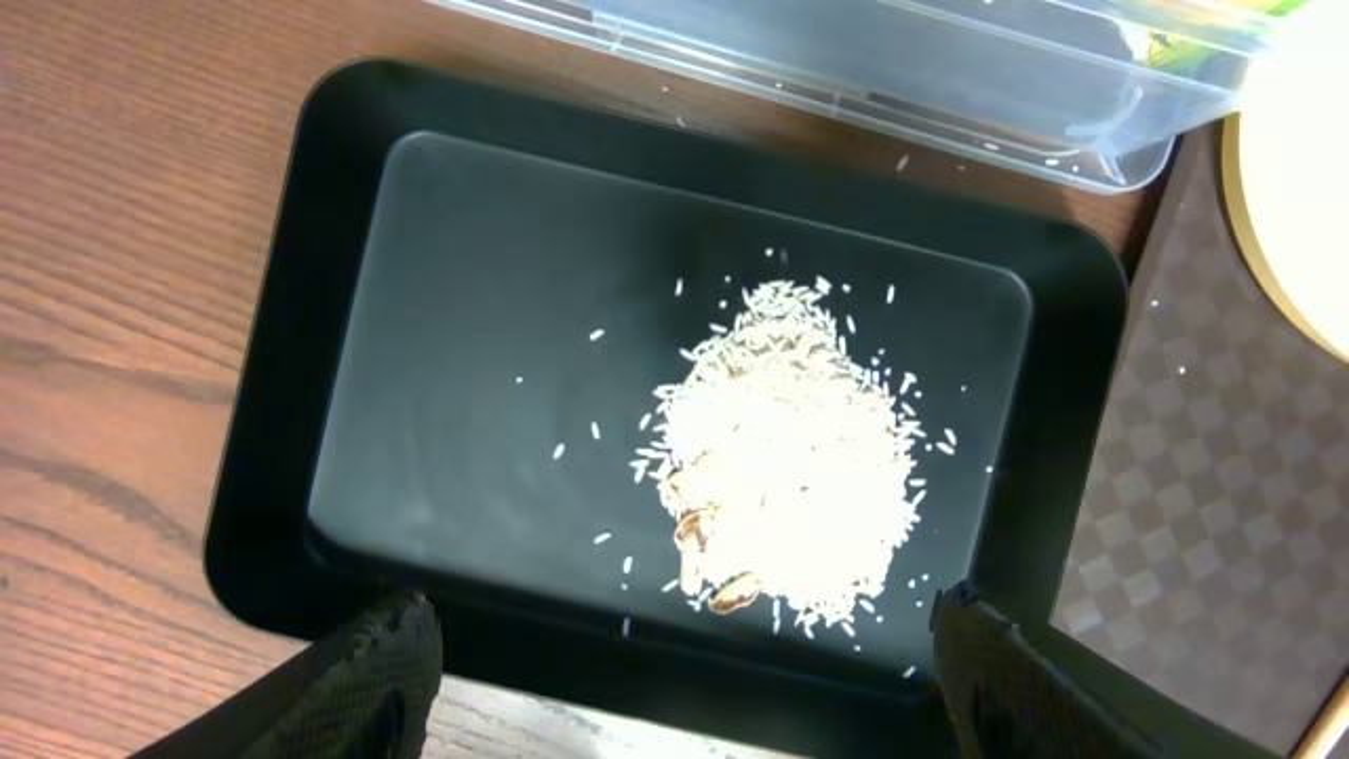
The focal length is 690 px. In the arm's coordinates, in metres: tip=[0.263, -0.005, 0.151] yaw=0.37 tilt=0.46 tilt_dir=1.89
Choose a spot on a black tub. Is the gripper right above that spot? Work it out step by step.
Black tub: pixel (502, 220)
Where the gripper would land: (665, 474)
Offset right in the image: about -0.060 m
Offset up in the image: about 0.093 m
Image right, in the arm's axes = (cos(yaw), sin(yaw)) = (cos(0.37), sin(0.37)) = (0.932, 0.362)
Image up, in the arm's axes = (-sin(yaw), cos(yaw)) = (-0.362, 0.932)
Move = offset right * image right + offset up * image up = -0.060 * (0.932, 0.362) + 0.093 * (-0.362, 0.932) = (-0.090, 0.065) m
New position = tip + move = (0.263, -0.005) + (-0.090, 0.065) = (0.173, 0.060) m
Distance to move = sqrt((-0.090)^2 + 0.065^2) = 0.111 m
Lined up (within 0.02 m)? 0.111 >= 0.02, so no
